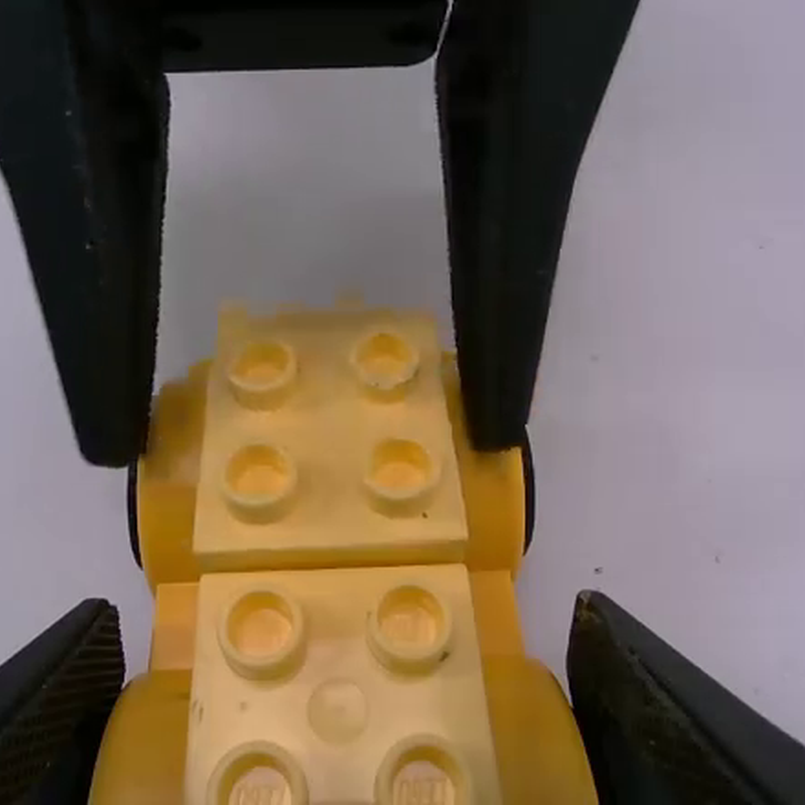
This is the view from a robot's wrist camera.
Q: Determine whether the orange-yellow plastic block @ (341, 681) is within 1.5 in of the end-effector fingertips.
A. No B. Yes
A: B.
